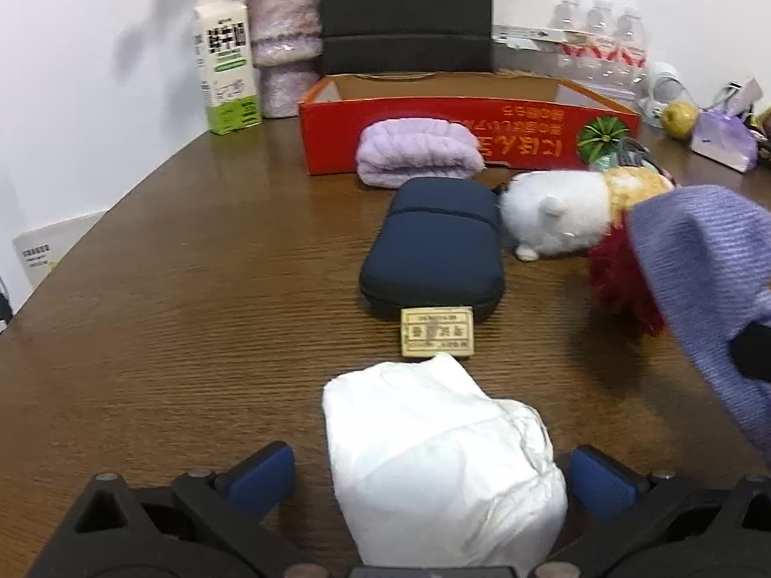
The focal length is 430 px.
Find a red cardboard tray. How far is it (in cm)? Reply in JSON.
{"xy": [470, 117], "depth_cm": 34.4}
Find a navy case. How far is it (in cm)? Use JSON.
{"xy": [434, 247], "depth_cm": 21.6}
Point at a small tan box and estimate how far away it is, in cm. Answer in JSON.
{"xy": [437, 332], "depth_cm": 18.6}
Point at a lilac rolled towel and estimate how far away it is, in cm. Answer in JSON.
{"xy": [418, 152], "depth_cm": 31.3}
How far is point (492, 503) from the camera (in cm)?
13.0
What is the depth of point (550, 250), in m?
0.25
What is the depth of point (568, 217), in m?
0.23
